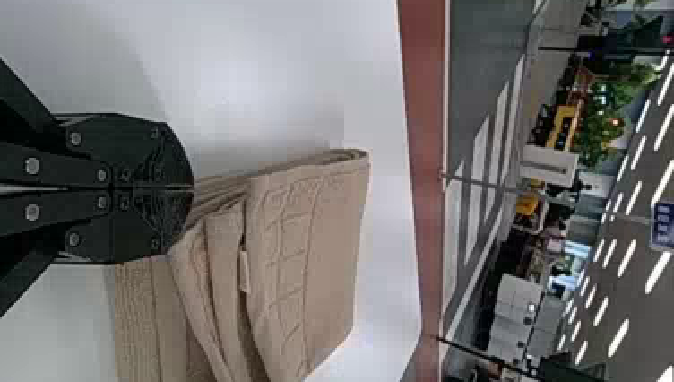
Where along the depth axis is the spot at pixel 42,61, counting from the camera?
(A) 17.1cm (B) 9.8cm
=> (A) 17.1cm
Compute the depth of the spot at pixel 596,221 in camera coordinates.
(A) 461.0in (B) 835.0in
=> (A) 461.0in
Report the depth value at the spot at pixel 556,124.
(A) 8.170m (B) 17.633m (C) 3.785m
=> (A) 8.170m
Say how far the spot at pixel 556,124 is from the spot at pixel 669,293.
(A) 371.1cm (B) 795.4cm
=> (A) 371.1cm
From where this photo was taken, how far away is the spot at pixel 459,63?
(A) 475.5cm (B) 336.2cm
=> (B) 336.2cm
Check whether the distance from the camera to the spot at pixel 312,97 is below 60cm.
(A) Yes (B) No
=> (A) Yes
